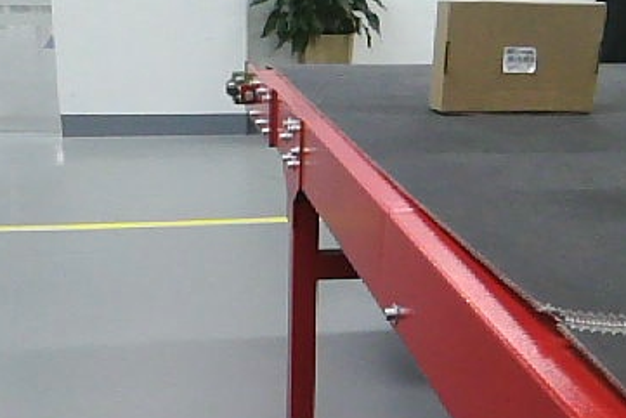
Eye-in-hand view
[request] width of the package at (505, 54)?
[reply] 144mm
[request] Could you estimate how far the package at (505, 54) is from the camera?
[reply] 1186mm
